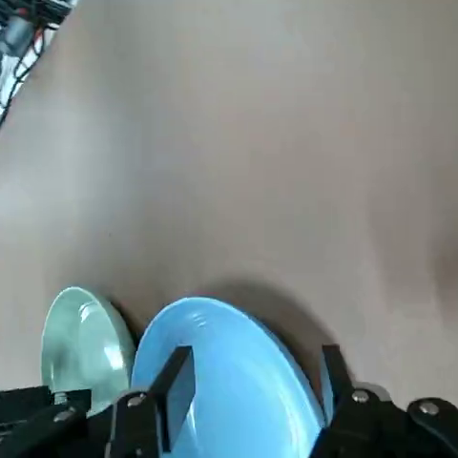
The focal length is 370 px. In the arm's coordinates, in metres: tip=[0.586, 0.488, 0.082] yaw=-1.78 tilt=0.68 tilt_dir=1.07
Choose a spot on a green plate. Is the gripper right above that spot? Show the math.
Green plate: at (86, 341)
Where the gripper would land: (344, 330)
Offset right in the picture ≈ -0.307 m
Offset up in the picture ≈ -0.047 m
Picture right, in the arm's axes = (cos(yaw), sin(yaw)) = (cos(-1.78), sin(-1.78)) = (-0.208, -0.978)
Picture up, in the arm's axes = (-sin(yaw), cos(yaw)) = (0.978, -0.208)
Move = offset right × picture right + offset up × picture up = -0.307 × (-0.208, -0.978) + (-0.047) × (0.978, -0.208) = (0.018, 0.310) m
Goal = tip + move = (0.586, 0.488) + (0.018, 0.310) = (0.604, 0.798) m
Length of the move = √(0.018² + 0.310²) = 0.311 m
Lined up (within 0.02 m)? 0.311 ≥ 0.02, so no
